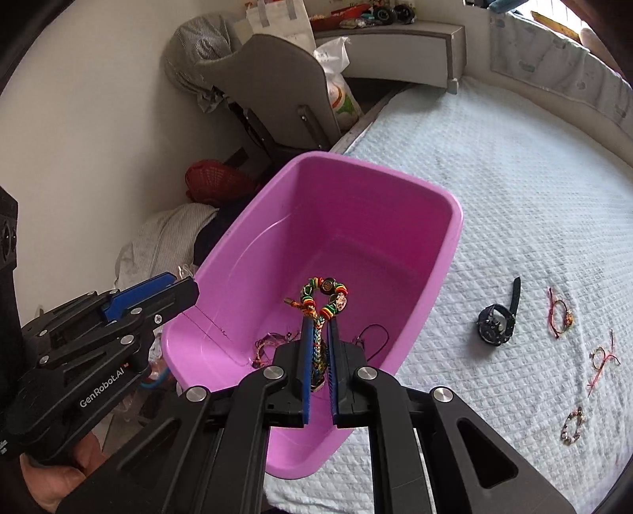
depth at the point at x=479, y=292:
35.4 cm.
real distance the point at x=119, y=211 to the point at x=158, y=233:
30.1 cm.
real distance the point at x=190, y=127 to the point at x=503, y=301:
130.7 cm.
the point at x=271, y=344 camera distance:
41.7 cm.
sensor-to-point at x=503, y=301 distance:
33.4 cm.
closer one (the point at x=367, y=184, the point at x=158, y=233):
The point at x=367, y=184.
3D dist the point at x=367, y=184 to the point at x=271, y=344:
31.1 cm.
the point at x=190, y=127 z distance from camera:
89.4 cm.
